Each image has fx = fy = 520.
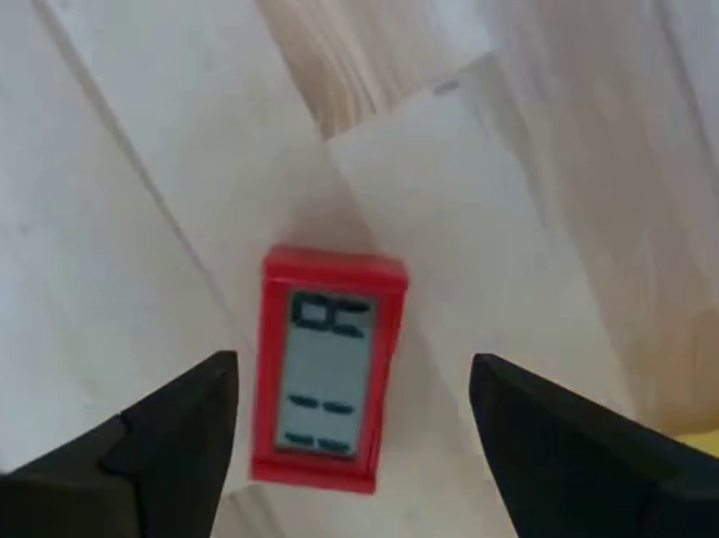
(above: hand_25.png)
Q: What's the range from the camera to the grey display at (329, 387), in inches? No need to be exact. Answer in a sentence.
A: It's about 5 inches away.
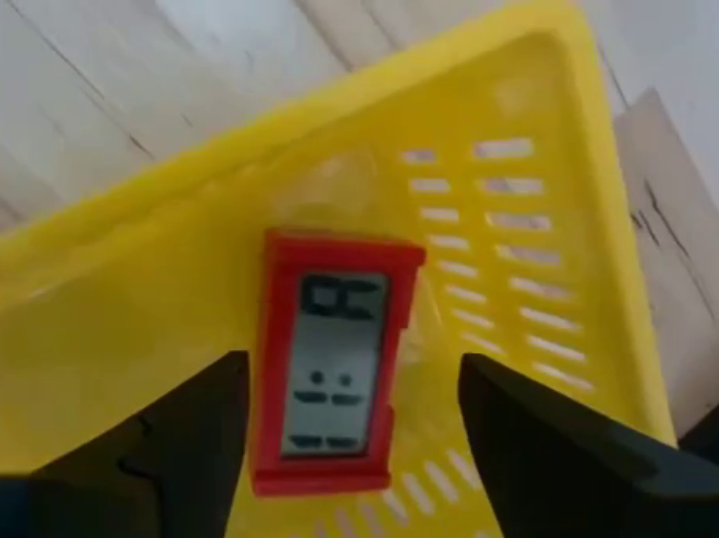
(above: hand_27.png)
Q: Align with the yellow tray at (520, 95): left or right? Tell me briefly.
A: Right for the yellow tray at (520, 95).
